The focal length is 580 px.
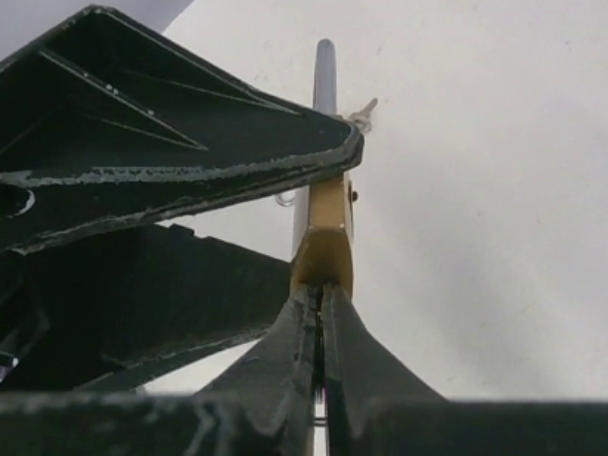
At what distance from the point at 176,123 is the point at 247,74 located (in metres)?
0.448

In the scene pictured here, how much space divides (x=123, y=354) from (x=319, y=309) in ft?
0.241

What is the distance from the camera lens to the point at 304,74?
53.9cm

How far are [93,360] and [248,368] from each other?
94mm

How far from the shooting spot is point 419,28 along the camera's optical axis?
49.6cm

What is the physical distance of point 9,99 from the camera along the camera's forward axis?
0.440 feet

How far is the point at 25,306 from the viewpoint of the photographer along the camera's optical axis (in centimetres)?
17.3

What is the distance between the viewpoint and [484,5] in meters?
0.474

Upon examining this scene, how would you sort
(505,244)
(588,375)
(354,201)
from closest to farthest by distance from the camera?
(588,375)
(505,244)
(354,201)

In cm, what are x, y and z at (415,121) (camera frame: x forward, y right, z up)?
(46.7, 9.1, 8.7)

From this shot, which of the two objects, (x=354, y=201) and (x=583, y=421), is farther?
(x=354, y=201)

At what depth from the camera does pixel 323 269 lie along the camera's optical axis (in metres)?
0.139

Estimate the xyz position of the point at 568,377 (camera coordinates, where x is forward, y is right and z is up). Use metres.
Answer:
(0.353, 0.167, -0.094)

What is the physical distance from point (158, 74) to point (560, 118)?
344mm

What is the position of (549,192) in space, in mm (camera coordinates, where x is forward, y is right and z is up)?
(397, 173, 25)

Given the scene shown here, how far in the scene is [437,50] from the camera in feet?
1.575

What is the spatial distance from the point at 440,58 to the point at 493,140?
9.4 cm

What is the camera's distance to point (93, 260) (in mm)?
190

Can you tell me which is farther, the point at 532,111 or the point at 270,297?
the point at 532,111

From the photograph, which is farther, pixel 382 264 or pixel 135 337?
pixel 382 264

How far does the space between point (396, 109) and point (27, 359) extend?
37.4 cm

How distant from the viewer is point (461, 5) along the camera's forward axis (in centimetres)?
48.5

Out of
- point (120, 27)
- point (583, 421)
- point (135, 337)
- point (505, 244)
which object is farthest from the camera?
point (505, 244)
